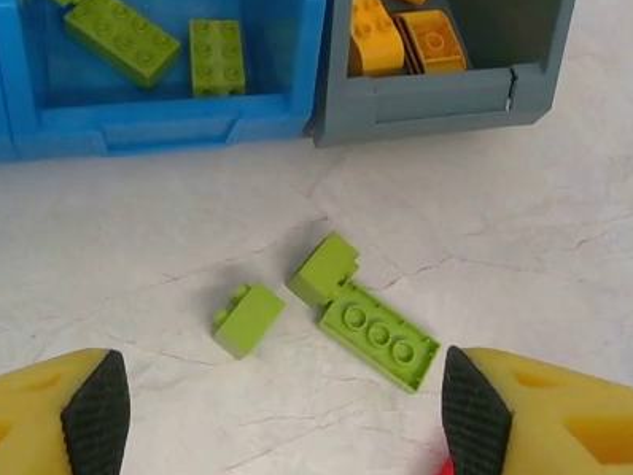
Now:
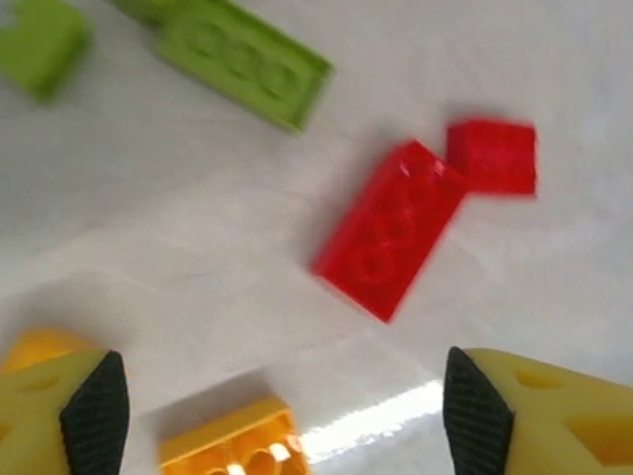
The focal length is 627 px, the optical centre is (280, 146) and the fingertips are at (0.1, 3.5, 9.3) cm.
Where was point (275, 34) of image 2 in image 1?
[399, 317]
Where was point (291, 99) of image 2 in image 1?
[409, 366]
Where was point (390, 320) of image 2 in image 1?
out of view
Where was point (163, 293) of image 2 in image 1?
out of view
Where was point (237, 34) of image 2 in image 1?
[375, 316]
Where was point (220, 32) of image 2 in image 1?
[363, 315]
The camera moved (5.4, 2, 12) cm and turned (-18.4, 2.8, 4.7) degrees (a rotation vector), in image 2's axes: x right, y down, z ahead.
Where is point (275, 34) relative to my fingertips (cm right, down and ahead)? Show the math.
In image 1: (399, 317)
Lens distortion: small
Without the rotation = (399, 317) rotated by (18.4, -2.8, -4.7) degrees = (369, 103)
Parallax in x = 369 - 275 = 94 px
Pixels from centre = 369 - 280 = 89 px
Depth = (focal length * move right - pixels from centre * move ahead) / parallax = (627 * 5.4 - 89 * 12) / 94 = (3385.8 - 1068) / 94 = 2317.8 / 94 = 24.7 cm
Right of the camera = (x - centre x) * depth / focal length = (275 - 280) * 24.7 / 627 = -0.2 cm
Down from the camera = (y - centre y) * depth / focal length = (34 - 146) * 24.7 / 627 = -4.4 cm
Offset = (right, down, depth) - fingertips = (-0.2, -4.4, 24.7) - (0.1, 3.5, 9.3) = (-0.3, -7.9, 15.4) cm
Would the fingertips close on that exact spot? no
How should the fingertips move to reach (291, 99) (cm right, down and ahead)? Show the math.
In image 1: (409, 366)
Lens distortion: small
Without the rotation = (409, 366) rotated by (18.4, -2.8, -4.7) degrees = (380, 146)
Parallax in x = 380 - 291 = 89 px
Pixels from centre = 380 - 280 = 100 px
Depth = (focal length * move right - pixels from centre * move ahead) / parallax = (627 * 5.4 - 100 * 12) / 89 = (3385.8 - 1200) / 89 = 2185.8 / 89 = 24.6 cm
Right of the camera = (x - centre x) * depth / focal length = (291 - 280) * 24.6 / 627 = 0.4 cm
Down from the camera = (y - centre y) * depth / focal length = (99 - 146) * 24.6 / 627 = -1.8 cm
Offset = (right, down, depth) - fingertips = (0.4, -1.8, 24.6) - (0.1, 3.5, 9.3) = (0.3, -5.3, 15.3) cm
Would the fingertips close on that exact spot? no
